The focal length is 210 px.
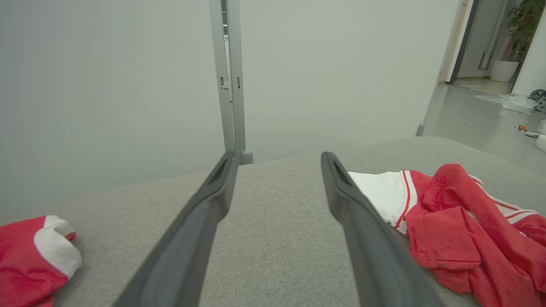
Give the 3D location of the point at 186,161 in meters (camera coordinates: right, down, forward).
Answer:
(-0.285, 0.050, 0.690)

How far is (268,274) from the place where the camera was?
21.6 cm

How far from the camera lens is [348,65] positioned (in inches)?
29.79

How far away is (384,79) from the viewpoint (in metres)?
0.844

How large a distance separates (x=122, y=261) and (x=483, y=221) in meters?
0.409

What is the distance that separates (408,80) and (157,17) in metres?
0.962

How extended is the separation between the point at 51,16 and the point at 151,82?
0.241 metres

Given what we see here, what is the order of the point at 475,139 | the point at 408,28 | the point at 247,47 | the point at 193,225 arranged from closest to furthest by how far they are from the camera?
the point at 193,225 → the point at 247,47 → the point at 408,28 → the point at 475,139

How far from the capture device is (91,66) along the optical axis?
1.636 feet

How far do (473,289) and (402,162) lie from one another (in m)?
0.275

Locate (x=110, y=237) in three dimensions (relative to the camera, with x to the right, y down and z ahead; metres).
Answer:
(-0.205, 0.115, 0.255)

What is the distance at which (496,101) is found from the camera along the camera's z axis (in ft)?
7.977

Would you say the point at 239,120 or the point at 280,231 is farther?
the point at 239,120

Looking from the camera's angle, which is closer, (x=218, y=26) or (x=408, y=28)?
(x=218, y=26)

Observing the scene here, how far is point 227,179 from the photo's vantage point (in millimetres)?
88

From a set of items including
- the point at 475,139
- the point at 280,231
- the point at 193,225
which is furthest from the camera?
the point at 475,139

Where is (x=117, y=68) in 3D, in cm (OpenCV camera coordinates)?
(-39.6, -20.1, 52.0)

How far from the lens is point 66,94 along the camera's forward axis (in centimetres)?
50.2

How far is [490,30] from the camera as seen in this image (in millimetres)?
3092

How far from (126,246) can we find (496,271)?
39.3cm

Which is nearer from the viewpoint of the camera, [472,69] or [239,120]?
[239,120]

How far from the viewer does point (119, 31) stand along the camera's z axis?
19.36 inches

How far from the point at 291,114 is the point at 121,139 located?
53.8 cm
